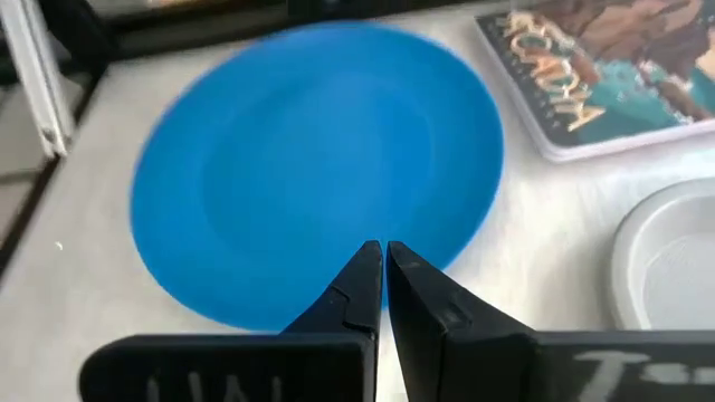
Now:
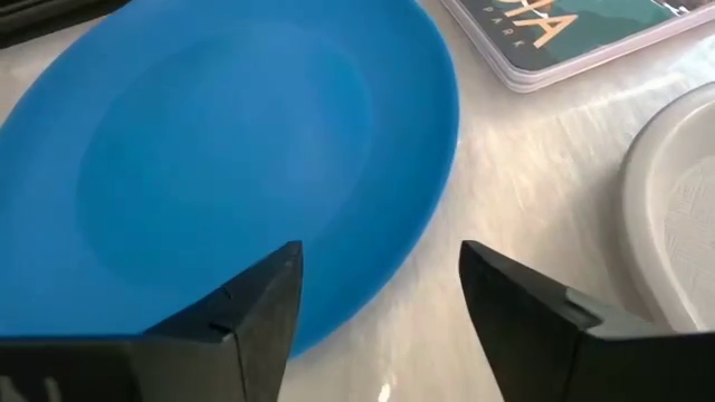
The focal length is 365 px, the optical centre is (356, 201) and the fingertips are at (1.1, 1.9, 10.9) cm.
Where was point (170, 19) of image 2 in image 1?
[287, 57]
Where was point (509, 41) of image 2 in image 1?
[550, 122]
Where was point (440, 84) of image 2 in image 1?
[490, 144]
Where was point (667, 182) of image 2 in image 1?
[650, 249]
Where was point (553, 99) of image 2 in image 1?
[577, 171]
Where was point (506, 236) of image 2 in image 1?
[524, 266]
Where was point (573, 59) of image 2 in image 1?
[596, 144]
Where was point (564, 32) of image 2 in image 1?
[593, 122]
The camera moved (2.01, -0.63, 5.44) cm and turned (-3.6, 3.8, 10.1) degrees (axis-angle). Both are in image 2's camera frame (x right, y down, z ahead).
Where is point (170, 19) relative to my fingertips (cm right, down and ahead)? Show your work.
In image 1: (287, 57)
Lens distortion: small
Corrected for the turn = (287, 57) rotated by (3.6, -3.8, -10.1) degrees = (232, 44)
Parallax in x = 232 - 170 = 62 px
Pixels from centre = 232 - 356 = -124 px
Depth = (focal length * move right - pixels from centre * move ahead) / parallax = (365 * 2.01 - (-124) * 5.44) / 62 = (733.65 - (-674.56)) / 62 = 1408.21 / 62 = 22.7 cm
Right of the camera: about -11.7 cm
Down from the camera: about -11.5 cm
From the fingertips = (right, down, depth) - fingertips = (-11.7, -11.5, 22.7) - (1.1, 1.9, 10.9) = (-12.8, -13.4, 11.8) cm
Is that point where the fingertips would close? no
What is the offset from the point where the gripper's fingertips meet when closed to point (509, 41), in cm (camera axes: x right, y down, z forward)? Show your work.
In image 1: (550, 122)
Lens distortion: small
Corrected for the turn = (550, 122) rotated by (3.6, -3.8, -10.1) degrees = (505, 70)
Parallax in y = 70 - 41 = 29 px
Pixels from centre = 70 - 201 = -131 px
Depth = (focal length * move down - pixels from centre * move ahead) / parallax = (365 * (-0.63) - (-131) * 5.44) / 29 = (-229.95 - (-712.64)) / 29 = 482.69 / 29 = 16.6 cm
Right of the camera = (x - centre x) * depth / focal length = (509 - 356) * 16.6 / 365 = 7.0 cm
Down from the camera = (y - centre y) * depth / focal length = (41 - 201) * 16.6 / 365 = -7.3 cm
From the fingertips = (right, down, depth) - fingertips = (7.0, -7.3, 16.6) - (1.1, 1.9, 10.9) = (5.9, -9.2, 5.7) cm
Is that point where the fingertips would close? no
